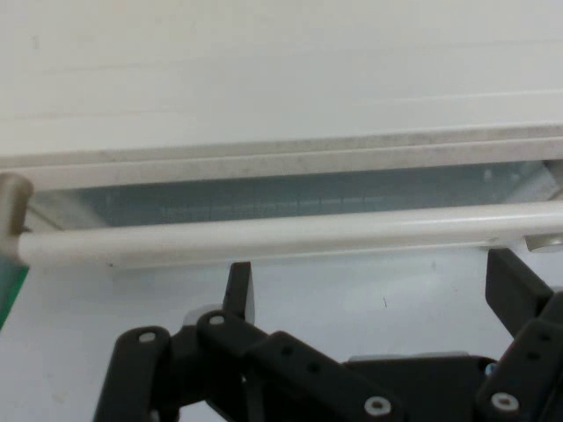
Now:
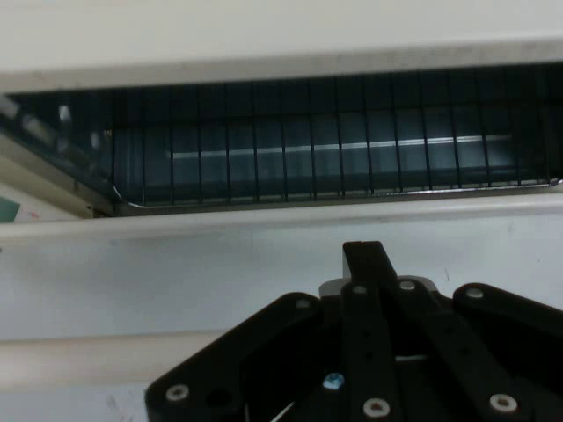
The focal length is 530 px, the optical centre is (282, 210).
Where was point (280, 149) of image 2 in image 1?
[252, 205]
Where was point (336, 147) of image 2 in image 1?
[296, 202]
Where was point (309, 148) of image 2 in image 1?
[275, 203]
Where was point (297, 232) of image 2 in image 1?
[267, 270]
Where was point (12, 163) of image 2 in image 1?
[58, 214]
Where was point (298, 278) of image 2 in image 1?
[267, 307]
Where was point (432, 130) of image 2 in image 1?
[370, 189]
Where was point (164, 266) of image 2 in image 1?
[157, 300]
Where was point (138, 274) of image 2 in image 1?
[136, 307]
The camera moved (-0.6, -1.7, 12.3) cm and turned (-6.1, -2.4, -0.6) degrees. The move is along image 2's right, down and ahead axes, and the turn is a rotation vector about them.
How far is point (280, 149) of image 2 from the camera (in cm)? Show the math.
Match in image 1: (252, 205)
Lens distortion: small
Corrected for the turn = (252, 205) rotated by (6.1, 2.4, 0.6) degrees = (274, 148)
Shift in x = 274 - 280 = -6 px, too small to triangulate
Estimated depth ~ 48.2 cm
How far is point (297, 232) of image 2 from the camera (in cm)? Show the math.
Match in image 1: (267, 270)
Lens distortion: small
Corrected for the turn = (267, 270) rotated by (6.1, 2.4, 0.6) degrees = (289, 213)
Shift in y = 213 - 232 = -19 px
Pixels from centre = 213 - 210 = 3 px
Depth = (focal length * move down - pixels from centre * move ahead) / shift = (530 * (-1.7) - 3 * 12.3) / (-19) = (-901 - 36.9) / (-19) = -937.9 / (-19) = 49.4 cm
